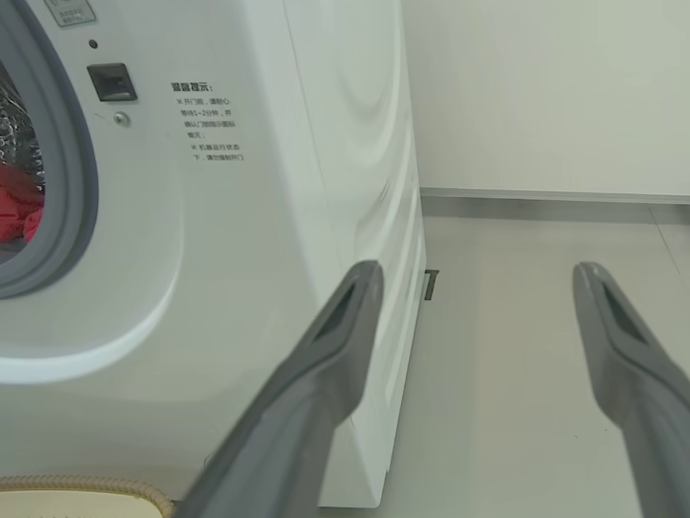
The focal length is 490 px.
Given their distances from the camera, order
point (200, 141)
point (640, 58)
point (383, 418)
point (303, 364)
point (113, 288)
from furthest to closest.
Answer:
1. point (640, 58)
2. point (383, 418)
3. point (113, 288)
4. point (200, 141)
5. point (303, 364)

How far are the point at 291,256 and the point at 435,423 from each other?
37.0 cm

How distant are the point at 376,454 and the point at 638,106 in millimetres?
658

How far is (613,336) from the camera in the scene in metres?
0.077

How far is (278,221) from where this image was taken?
303mm

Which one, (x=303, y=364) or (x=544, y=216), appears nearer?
(x=303, y=364)

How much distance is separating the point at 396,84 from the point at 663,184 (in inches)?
22.21

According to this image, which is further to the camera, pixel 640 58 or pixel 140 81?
pixel 640 58

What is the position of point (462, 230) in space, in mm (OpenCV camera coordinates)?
(225, -54, 915)

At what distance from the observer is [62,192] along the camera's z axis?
0.345 metres

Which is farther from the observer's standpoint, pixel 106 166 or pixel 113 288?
pixel 113 288

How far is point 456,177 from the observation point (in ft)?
2.881

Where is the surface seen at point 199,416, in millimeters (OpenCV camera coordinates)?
(-116, 129, 445)

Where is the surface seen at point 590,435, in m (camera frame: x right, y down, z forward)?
(0.284, 0.209, 0.534)

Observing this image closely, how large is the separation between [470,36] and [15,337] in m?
0.661

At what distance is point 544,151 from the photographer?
0.797 metres

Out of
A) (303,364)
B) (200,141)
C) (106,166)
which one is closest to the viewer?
(303,364)

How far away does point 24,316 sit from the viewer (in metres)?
0.440

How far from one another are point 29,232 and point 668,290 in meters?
0.802

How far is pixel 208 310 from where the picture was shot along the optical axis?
0.363 meters

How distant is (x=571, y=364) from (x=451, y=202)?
1.570ft

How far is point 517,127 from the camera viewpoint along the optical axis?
78.5 cm

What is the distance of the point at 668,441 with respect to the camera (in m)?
0.059
